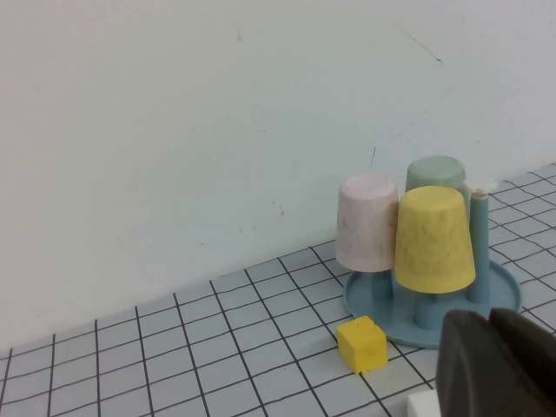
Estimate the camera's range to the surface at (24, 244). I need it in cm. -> approximately 56.0cm
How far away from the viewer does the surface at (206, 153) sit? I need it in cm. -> approximately 60.8cm
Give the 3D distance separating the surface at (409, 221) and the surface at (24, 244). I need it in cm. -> approximately 39.5cm
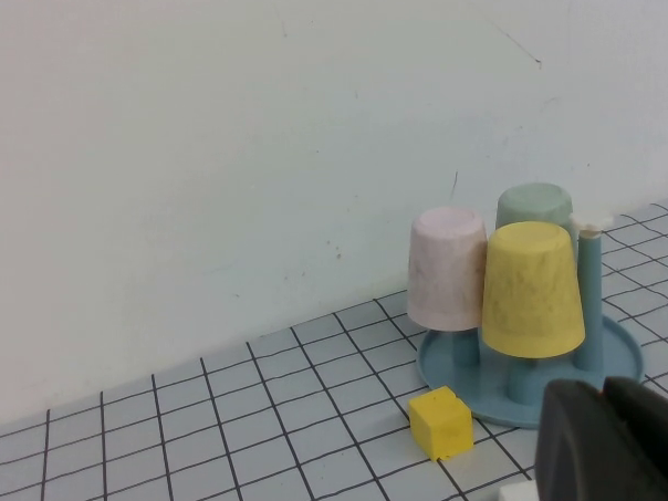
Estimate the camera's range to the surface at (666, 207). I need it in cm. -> approximately 84.0cm
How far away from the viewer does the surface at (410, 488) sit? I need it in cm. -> approximately 46.5cm
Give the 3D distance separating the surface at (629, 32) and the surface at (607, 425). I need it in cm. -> approximately 74.4cm
